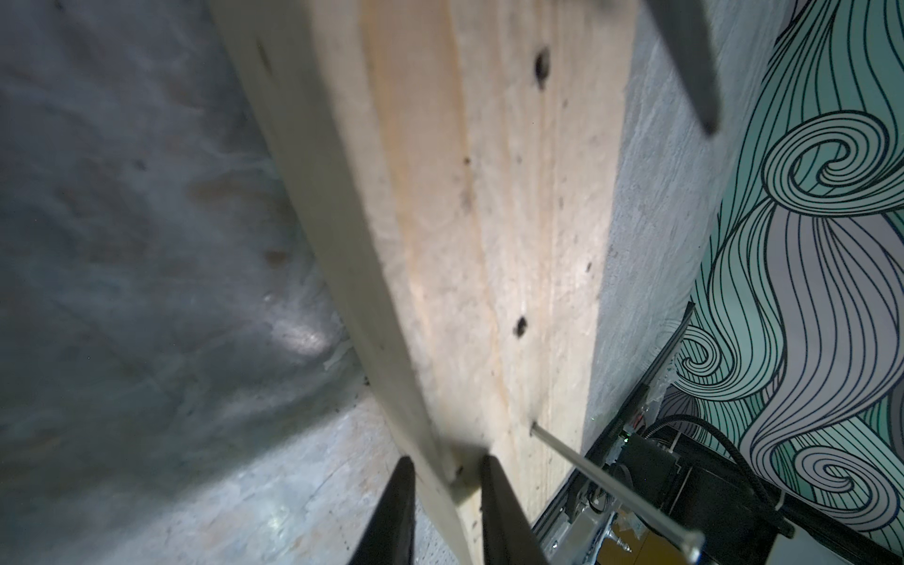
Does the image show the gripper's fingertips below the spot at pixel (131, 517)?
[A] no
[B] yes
[A] no
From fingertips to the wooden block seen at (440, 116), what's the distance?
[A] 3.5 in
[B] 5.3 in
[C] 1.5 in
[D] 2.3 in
[A] 3.5 in
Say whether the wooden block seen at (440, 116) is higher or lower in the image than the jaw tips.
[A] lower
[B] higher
[B] higher
